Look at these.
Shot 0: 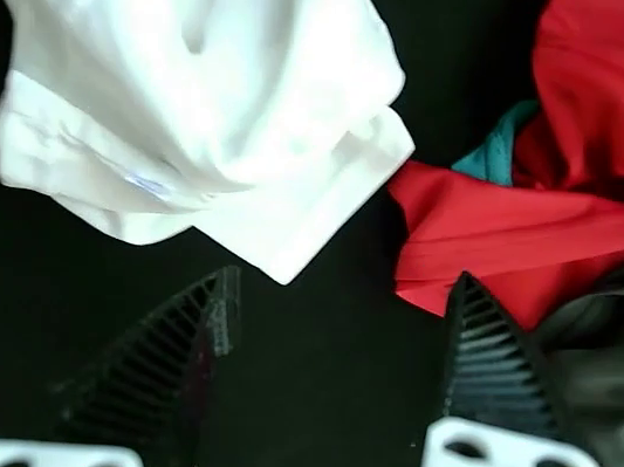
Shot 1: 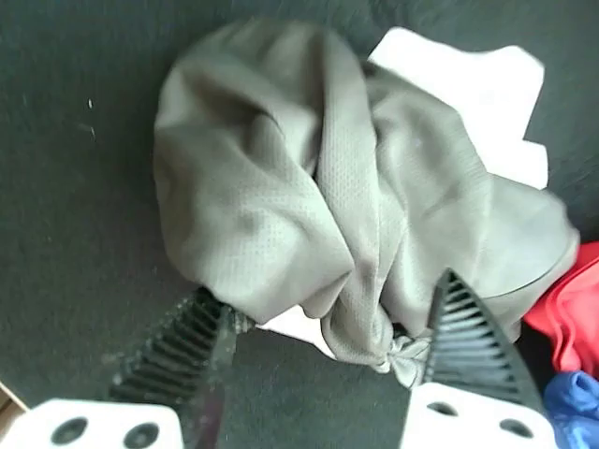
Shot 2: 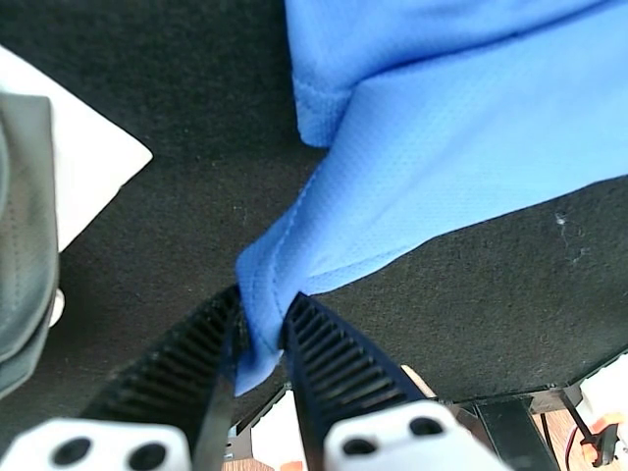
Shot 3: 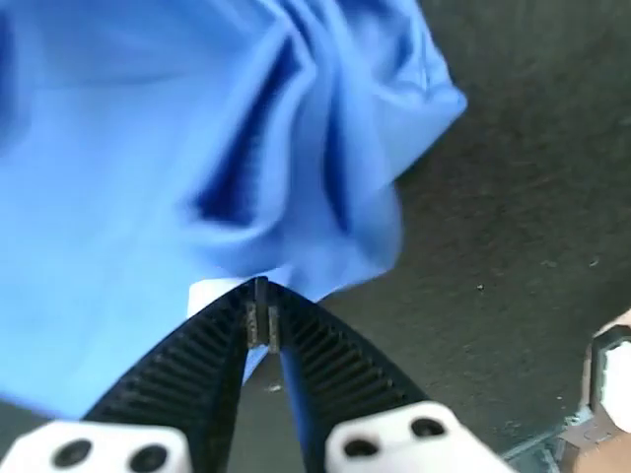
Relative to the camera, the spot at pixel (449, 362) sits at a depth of 18.1 centimetres.
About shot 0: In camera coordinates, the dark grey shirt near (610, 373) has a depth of 25.3 centimetres.
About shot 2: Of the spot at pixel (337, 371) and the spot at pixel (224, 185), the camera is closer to the spot at pixel (337, 371).
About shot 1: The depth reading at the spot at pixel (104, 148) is 22.3 centimetres.
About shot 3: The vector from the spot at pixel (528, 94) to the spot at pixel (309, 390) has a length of 10.6 centimetres.
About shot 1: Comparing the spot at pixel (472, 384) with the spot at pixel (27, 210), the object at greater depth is the spot at pixel (27, 210).
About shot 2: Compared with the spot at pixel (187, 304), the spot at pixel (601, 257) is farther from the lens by 3.5 centimetres.
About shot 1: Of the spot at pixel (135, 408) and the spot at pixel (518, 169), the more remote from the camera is the spot at pixel (518, 169).
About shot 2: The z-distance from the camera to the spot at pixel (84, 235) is 17.4 centimetres.
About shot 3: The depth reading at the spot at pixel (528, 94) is 13.2 centimetres.
